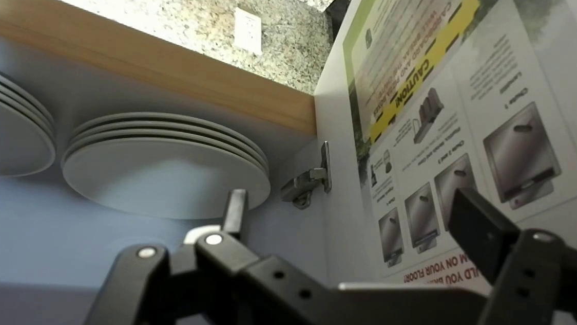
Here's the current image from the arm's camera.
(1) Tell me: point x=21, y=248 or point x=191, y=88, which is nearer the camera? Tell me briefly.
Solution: Point x=191, y=88, it seems.
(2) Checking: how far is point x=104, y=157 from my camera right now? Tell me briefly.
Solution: Point x=104, y=157 sits about 428 mm away.
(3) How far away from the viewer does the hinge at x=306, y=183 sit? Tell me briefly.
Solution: The hinge at x=306, y=183 sits about 478 mm away.
